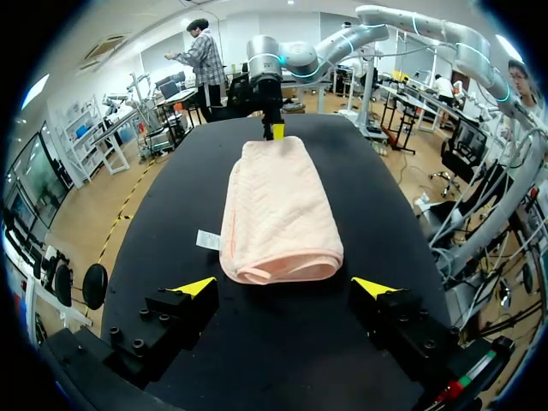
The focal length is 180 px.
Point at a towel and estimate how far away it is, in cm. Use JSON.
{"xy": [277, 214], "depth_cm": 28.1}
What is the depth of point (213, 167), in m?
0.46
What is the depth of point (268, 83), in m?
0.39
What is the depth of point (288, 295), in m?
0.24
